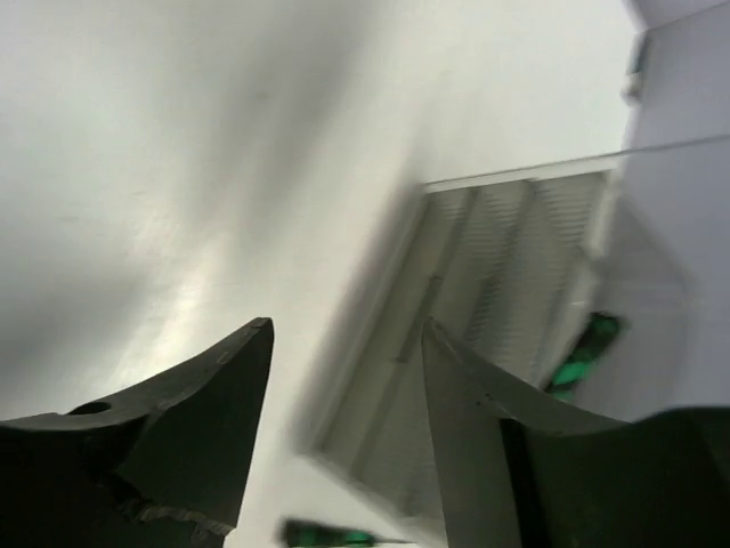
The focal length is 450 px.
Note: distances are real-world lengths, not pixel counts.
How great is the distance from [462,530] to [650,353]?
479 millimetres

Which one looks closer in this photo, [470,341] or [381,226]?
[470,341]

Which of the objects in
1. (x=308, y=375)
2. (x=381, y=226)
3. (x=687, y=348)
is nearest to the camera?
(x=308, y=375)

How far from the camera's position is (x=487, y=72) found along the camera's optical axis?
17.35 inches

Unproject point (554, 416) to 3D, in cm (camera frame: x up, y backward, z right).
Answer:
(-2.2, -7.2, 3.1)

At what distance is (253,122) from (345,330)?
166 millimetres

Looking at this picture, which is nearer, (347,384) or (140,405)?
(140,405)

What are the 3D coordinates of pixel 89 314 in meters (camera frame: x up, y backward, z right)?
(-0.019, -0.247, -0.154)

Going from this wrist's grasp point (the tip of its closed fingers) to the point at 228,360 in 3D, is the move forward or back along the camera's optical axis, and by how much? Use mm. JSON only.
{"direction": "back", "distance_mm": 45}

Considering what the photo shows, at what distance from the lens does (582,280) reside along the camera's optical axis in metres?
0.263

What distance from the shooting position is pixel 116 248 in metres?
0.254

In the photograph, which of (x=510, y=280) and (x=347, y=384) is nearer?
(x=510, y=280)

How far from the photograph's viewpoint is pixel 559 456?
4.7cm

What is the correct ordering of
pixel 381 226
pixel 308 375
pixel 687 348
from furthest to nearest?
1. pixel 687 348
2. pixel 381 226
3. pixel 308 375

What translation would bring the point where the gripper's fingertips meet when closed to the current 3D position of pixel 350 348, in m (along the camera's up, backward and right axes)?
(-0.038, -0.208, -0.005)

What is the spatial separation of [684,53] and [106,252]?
784 millimetres

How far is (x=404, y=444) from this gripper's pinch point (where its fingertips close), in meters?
0.162

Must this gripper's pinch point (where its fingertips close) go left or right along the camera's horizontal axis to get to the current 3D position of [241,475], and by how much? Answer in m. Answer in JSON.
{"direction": "left", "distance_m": 0.026}

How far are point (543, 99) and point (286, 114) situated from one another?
1.088ft

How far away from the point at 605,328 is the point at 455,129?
21.9 cm

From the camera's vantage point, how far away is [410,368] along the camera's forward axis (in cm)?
31.1

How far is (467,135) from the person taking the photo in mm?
427

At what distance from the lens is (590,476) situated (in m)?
0.046

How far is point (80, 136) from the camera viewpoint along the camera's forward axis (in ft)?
0.788

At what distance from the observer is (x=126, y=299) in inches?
10.16

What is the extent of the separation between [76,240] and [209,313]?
3.35 inches

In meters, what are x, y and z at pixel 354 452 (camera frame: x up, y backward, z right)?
(-0.120, -0.312, -0.008)
